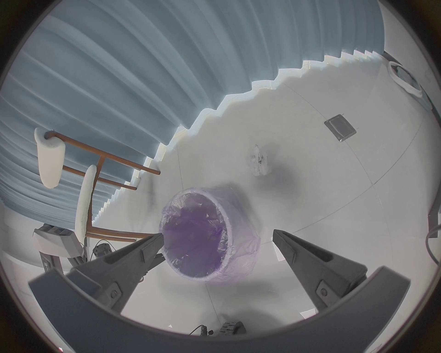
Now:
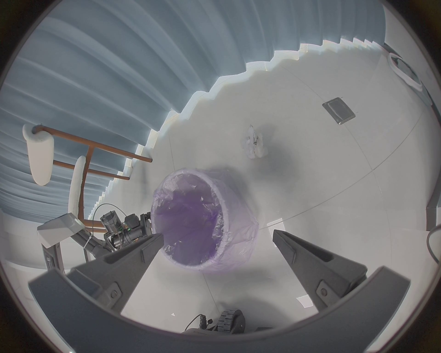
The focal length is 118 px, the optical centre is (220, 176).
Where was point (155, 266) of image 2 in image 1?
[158, 276]
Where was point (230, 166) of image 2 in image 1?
[235, 183]
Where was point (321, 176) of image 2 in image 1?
[323, 192]
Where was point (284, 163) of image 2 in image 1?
[287, 181]
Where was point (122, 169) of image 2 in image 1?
[129, 180]
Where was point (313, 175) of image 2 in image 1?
[314, 192]
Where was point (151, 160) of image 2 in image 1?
[159, 172]
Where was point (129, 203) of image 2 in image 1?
[135, 212]
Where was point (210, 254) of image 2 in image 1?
[215, 266]
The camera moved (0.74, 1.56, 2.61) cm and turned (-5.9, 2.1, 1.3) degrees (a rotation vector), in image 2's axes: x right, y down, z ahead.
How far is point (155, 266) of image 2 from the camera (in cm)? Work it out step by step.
Match in image 1: (158, 276)
Lens distortion: too large to triangulate
Depth by eye: about 56.7 cm
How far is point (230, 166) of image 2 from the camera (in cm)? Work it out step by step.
Match in image 1: (235, 183)
Lens distortion: small
Without the rotation = (235, 183) rotated by (5.9, -2.1, -1.3) degrees = (231, 171)
Shift in y = 171 - 166 = 5 px, too small to triangulate
Depth by eye: about 48.8 cm
